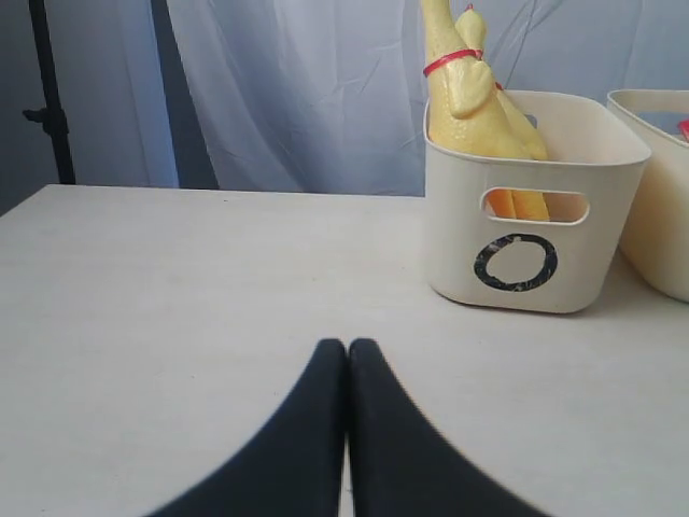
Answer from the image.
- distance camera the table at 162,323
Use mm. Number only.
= 451
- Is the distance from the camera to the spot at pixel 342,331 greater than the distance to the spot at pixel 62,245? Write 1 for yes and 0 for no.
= 0
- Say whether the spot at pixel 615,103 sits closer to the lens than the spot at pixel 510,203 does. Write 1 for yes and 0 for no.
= 0
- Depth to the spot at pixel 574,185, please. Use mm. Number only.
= 394
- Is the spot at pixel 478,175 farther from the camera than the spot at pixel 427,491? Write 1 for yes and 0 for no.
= 1
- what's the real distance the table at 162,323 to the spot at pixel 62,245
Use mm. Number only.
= 198
